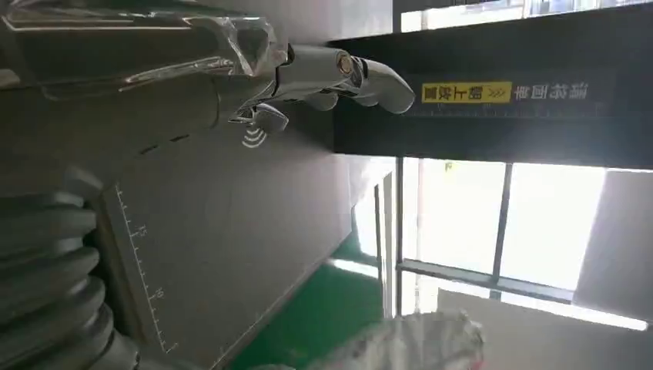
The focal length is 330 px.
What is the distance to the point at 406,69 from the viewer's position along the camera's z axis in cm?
39.1
